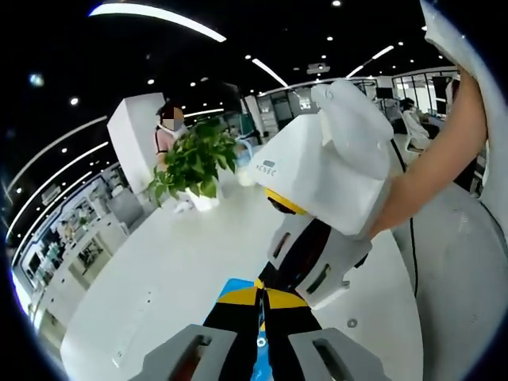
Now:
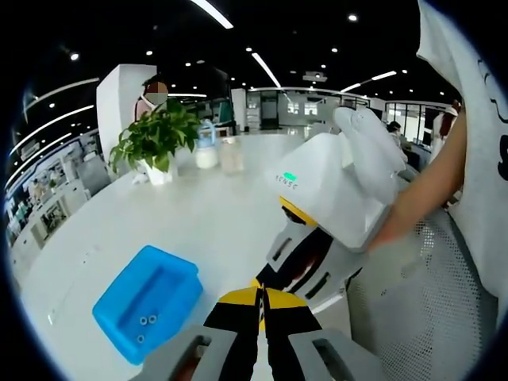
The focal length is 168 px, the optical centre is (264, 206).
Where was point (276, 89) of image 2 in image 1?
[284, 89]
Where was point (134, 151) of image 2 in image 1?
[175, 182]
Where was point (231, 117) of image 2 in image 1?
[252, 127]
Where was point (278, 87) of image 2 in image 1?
[285, 87]
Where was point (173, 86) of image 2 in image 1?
[183, 107]
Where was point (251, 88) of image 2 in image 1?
[259, 93]
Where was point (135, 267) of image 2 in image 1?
hidden
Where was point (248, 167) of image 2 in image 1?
hidden
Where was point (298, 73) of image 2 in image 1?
[301, 69]
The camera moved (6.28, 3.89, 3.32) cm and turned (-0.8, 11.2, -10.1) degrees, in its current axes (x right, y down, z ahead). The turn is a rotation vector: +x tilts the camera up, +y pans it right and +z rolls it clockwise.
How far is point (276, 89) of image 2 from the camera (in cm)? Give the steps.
In image 1: (284, 89)
Lens distortion: too large to triangulate
Depth ≈ 489.8 cm
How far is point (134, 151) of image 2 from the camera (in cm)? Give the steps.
In image 1: (175, 182)
Lens distortion: too large to triangulate
Depth ≈ 44.1 cm
